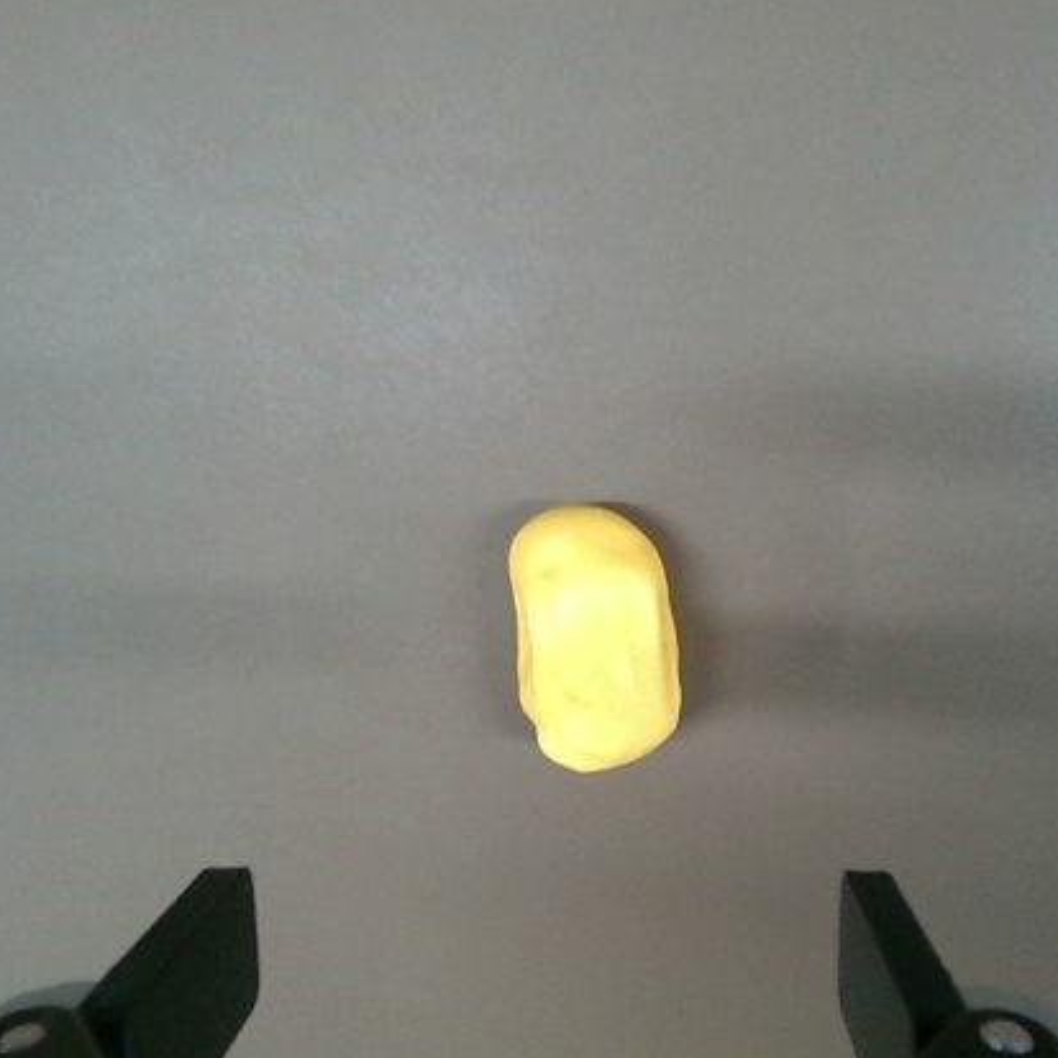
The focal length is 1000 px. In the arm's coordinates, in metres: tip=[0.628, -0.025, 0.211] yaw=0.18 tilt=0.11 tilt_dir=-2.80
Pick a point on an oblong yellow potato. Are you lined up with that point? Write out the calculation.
Oblong yellow potato: pixel (600, 695)
Spot straight below the gripper: (633, 705)
Offset right in the image ≈ -0.009 m
Offset up in the image ≈ 0.004 m
Image right, in the arm's axes = (cos(yaw), sin(yaw)) = (cos(0.18), sin(0.18)) = (0.984, 0.179)
Image up, in the arm's axes = (-sin(yaw), cos(yaw)) = (-0.179, 0.984)
Move = offset right × image right + offset up × image up = -0.009 × (0.984, 0.179) + 0.004 × (-0.179, 0.984) = (-0.010, 0.002) m
New position = tip + move = (0.628, -0.025) + (-0.010, 0.002) = (0.618, -0.023) m
Distance to move = √((-0.010)² + 0.002²) = 0.010 m
Lined up (within 0.02 m)? 0.010 < 0.02, so yes
